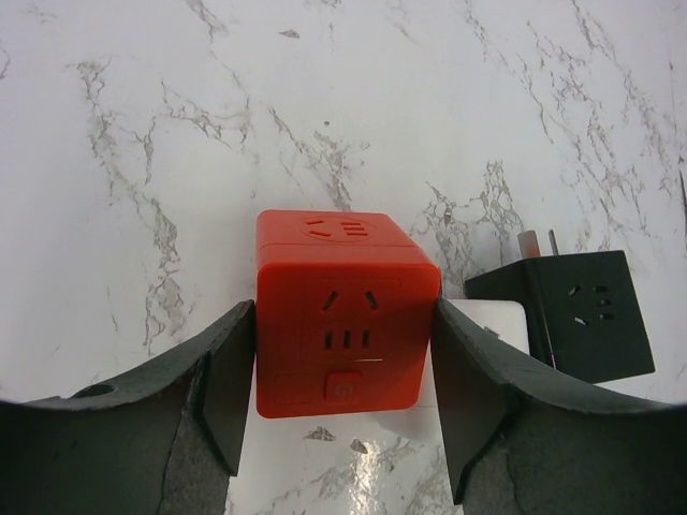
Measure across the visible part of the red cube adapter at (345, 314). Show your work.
Real size ≈ 5.7 cm
Endpoints: (256, 314), (433, 314)
Size in pixels = 433 - 256 = 177 px
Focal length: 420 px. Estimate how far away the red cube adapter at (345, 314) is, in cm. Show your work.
Distance = focal length * real size / size in pixels = 420 * 5.7 / 177 = 13.5 cm
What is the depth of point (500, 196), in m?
0.262
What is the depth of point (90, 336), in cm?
19.0
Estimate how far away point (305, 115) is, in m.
0.243
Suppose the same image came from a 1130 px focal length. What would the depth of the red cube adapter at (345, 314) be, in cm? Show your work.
Distance = focal length * real size / size in pixels = 1130 * 5.7 / 177 = 36.4 cm
